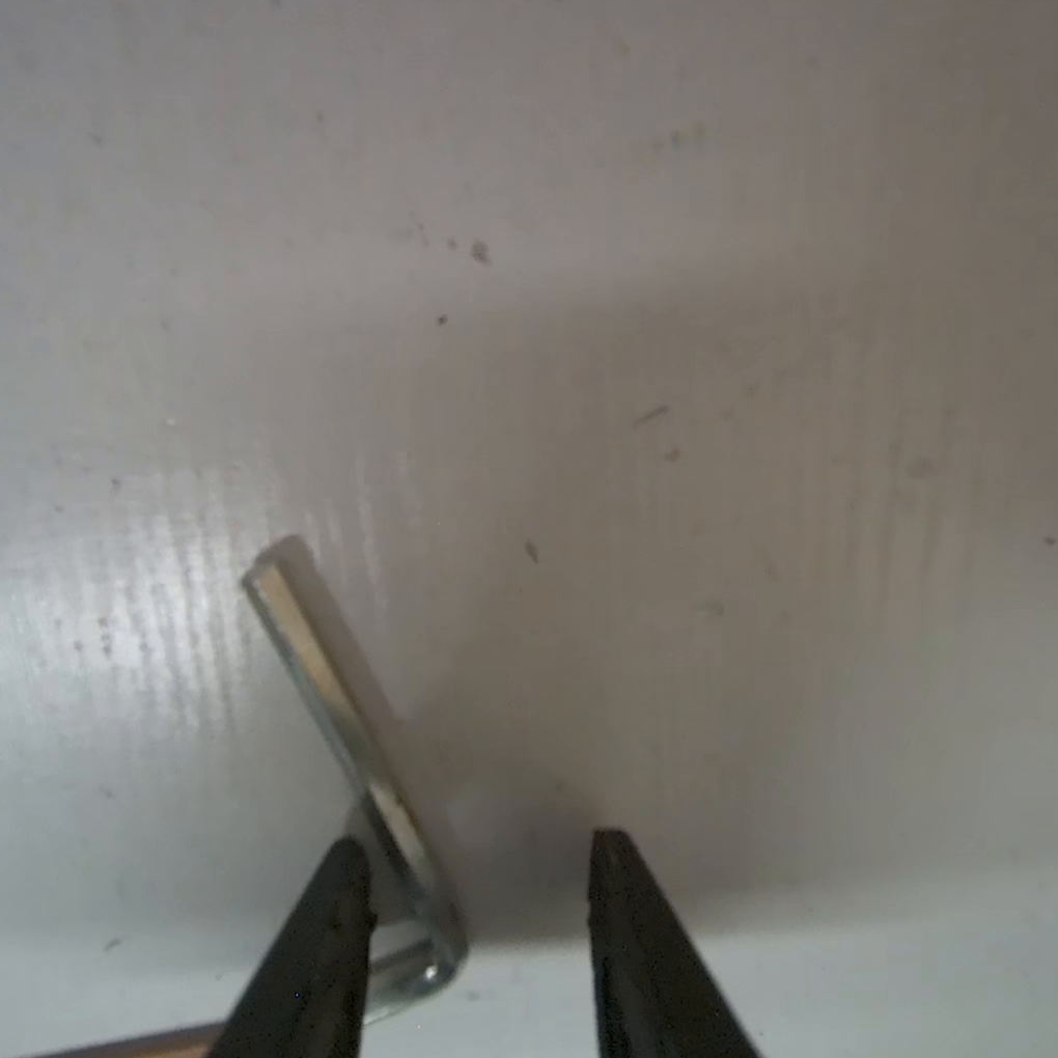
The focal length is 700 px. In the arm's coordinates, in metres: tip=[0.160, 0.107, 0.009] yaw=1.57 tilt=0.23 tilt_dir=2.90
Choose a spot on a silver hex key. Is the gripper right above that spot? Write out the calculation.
Silver hex key: pixel (343, 701)
Going straight down, the gripper lands at: (468, 854)
Gap right in the image: about -0.016 m
Gap up in the image: about 0.024 m
Image right, in the arm's axes = (cos(yaw), sin(yaw)) = (cos(1.57), sin(1.57)) = (0.001, 1.000)
Image up, in the arm's axes = (-sin(yaw), cos(yaw)) = (-1.000, 0.001)
Move = gap right * image right + gap up * image up = -0.016 * (0.001, 1.000) + 0.024 * (-1.000, 0.001) = (-0.024, -0.016) m
New position = tip + move = (0.160, 0.107) + (-0.024, -0.016) = (0.136, 0.091) m
Distance to move = sqrt((-0.024)^2 + (-0.016)^2) = 0.029 m
Lined up (within 0.02 m)? 0.029 >= 0.02, so no
